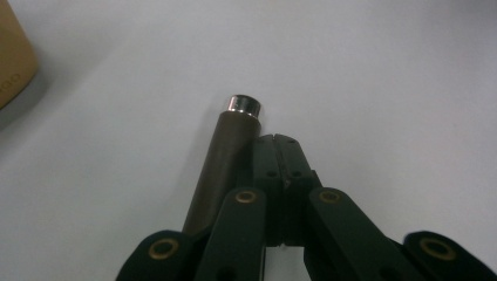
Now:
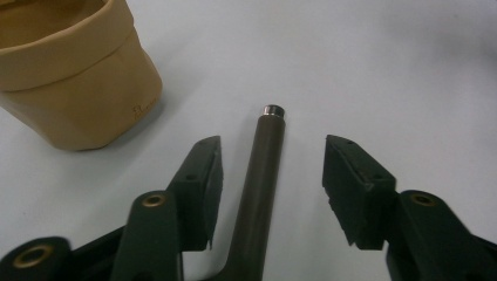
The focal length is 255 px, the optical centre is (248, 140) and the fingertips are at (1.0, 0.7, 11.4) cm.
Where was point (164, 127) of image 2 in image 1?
[47, 120]
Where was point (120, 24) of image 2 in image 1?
out of view
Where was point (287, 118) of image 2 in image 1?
[264, 117]
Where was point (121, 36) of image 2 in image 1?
out of view
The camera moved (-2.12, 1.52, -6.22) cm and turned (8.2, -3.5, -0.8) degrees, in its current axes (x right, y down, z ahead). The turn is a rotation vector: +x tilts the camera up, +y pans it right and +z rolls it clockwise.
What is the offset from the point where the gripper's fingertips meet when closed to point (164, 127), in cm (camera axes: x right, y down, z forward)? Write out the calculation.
Match in image 1: (47, 120)
Lens distortion: small
Without the rotation = (47, 120) rotated by (-8.2, 3.5, 0.8) degrees = (71, 154)
Disparity in x = 71 - 164 = -93 px
Pixels from centre = 71 - 248 = -177 px
Depth = (focal length · move right - pixels from centre · move ahead) / disparity = (255 · (-2.12) - (-177) · (-6.22)) / (-93) = (-540.6 - 1100.94) / (-93) = -1641.54 / (-93) = 17.7 cm
Right of the camera = (x - centre x) · depth / focal length = (164 - 248) · 17.7 / 255 = -5.8 cm
Down from the camera = (y - centre y) · depth / focal length = (127 - 140) · 17.7 / 255 = -0.9 cm
Offset = (right, down, depth) - fingertips = (-5.8, -0.9, 17.7) - (1.0, 0.7, 11.4) = (-6.8, -1.6, 6.3) cm
Is that point where the fingertips would close? no
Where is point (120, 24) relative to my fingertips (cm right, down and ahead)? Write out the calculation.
Match in image 1: out of view, so can't triangulate
Estimated depth ≈ 12.1 cm
Right of the camera ≈ -6.2 cm
Down from the camera ≈ -5.6 cm
Offset = (right, down, depth) - fingertips = (-6.2, -5.6, 12.1) - (1.0, 0.7, 11.4) = (-7.2, -6.3, 0.7) cm
Is that point where the fingertips would close? no
